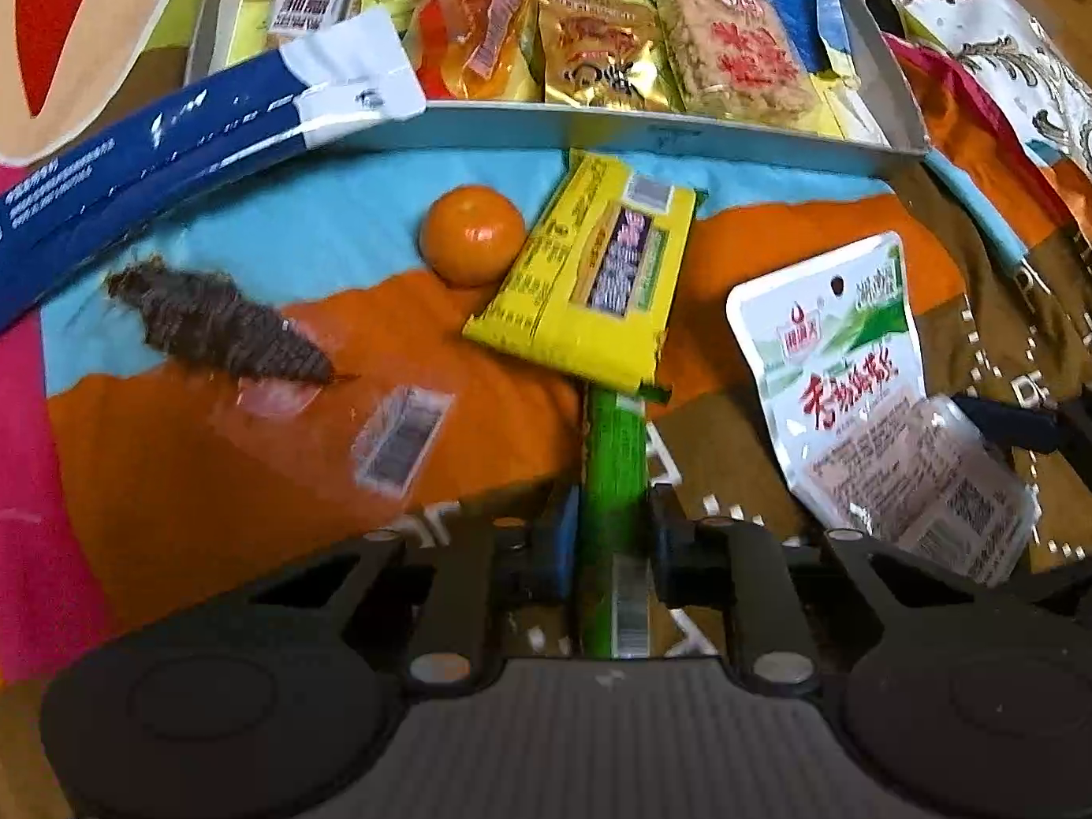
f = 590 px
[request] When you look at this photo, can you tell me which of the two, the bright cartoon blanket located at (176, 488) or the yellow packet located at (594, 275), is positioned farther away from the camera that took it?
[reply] the yellow packet
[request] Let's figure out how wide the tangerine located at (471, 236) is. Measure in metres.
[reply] 0.032 m
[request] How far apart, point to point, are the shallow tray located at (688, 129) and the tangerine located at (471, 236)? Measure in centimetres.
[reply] 10.3 cm
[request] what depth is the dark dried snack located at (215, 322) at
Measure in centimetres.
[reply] 13.5 cm
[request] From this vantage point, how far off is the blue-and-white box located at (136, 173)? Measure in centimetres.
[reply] 12.3 cm
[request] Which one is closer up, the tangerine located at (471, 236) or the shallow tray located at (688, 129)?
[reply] the tangerine
